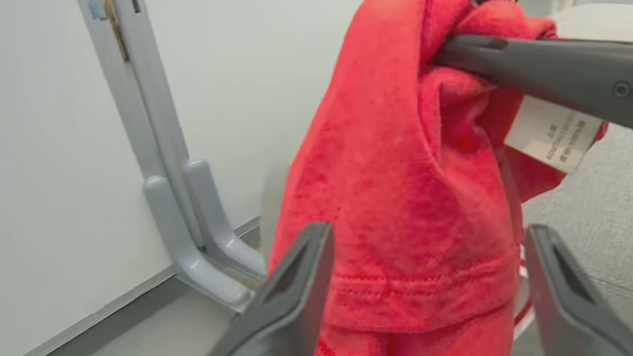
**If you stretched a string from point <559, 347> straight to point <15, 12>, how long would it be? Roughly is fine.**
70 centimeters.

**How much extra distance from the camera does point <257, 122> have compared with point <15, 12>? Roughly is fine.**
28 centimeters.

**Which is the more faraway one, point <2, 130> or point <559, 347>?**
Point <2, 130>.

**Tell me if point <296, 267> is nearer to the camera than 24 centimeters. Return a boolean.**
True

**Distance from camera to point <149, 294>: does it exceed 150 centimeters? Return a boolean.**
False

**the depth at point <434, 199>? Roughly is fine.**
14 centimeters.

